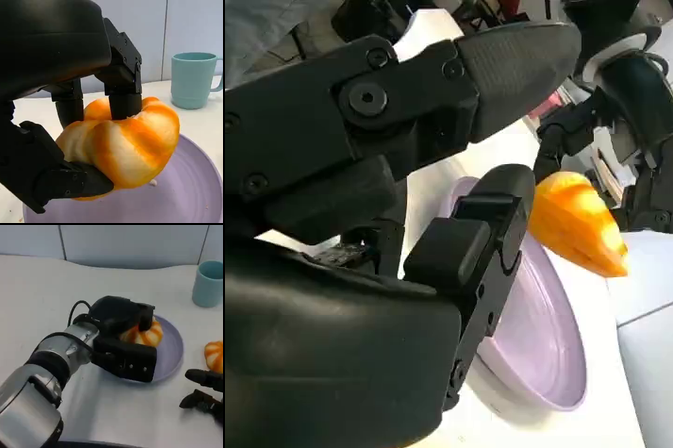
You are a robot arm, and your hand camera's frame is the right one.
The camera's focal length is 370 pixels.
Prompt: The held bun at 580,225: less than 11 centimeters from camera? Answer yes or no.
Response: no

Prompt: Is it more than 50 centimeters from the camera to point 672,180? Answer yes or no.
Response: no

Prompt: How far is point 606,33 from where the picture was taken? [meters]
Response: Depth: 0.260 meters.

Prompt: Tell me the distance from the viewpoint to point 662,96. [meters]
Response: It's 0.245 meters away.

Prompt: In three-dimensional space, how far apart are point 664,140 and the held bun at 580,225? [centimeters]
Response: Close to 8.4 centimeters.

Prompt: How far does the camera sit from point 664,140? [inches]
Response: 9.5 inches, roughly.

